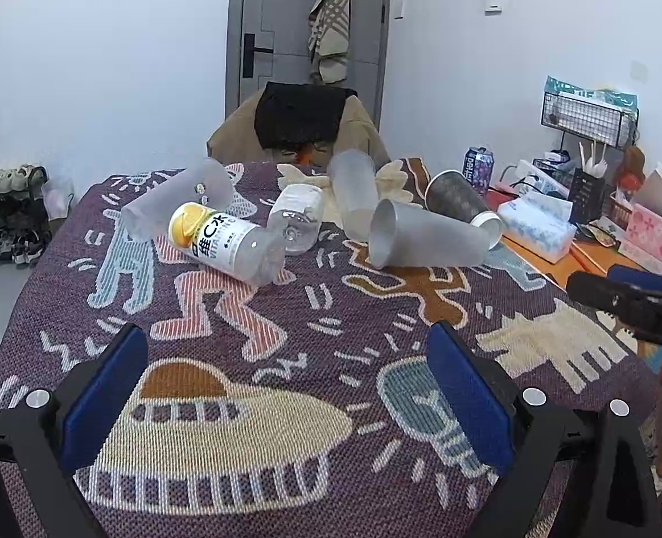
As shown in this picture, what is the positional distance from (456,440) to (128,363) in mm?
238

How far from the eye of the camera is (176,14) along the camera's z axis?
4.069 feet

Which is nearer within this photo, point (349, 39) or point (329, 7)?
point (329, 7)

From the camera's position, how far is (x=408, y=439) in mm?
235

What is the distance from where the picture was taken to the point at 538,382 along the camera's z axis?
285 millimetres

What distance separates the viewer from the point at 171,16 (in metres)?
1.236

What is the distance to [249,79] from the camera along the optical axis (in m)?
1.560

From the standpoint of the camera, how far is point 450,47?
4.091 feet

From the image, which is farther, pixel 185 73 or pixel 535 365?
pixel 185 73

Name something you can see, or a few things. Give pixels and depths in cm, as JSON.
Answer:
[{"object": "chair", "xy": [303, 119], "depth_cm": 103.6}, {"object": "dark grey paper cup", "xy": [462, 204], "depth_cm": 50.5}, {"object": "frosted cup", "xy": [425, 235], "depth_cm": 40.3}]

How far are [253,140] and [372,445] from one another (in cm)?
104.9

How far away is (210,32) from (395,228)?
161.2 centimetres

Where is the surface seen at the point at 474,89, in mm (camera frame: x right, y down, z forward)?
(604, -696, 1195)

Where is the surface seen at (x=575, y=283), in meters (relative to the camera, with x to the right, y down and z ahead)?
(0.150, 0.014, 0.177)

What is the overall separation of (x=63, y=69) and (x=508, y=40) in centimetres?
201.6

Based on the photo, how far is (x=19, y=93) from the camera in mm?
1086

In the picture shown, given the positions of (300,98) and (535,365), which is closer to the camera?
(535,365)

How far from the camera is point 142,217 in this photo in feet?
1.287
